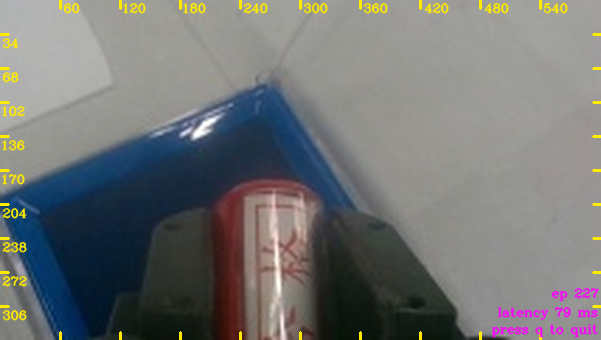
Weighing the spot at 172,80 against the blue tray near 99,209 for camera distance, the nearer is the blue tray near 99,209.
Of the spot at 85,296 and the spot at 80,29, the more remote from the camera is the spot at 80,29.
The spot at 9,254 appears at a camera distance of 15.8 centimetres.
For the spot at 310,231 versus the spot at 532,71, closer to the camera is the spot at 310,231.
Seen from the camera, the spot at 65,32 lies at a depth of 19.5 centimetres.
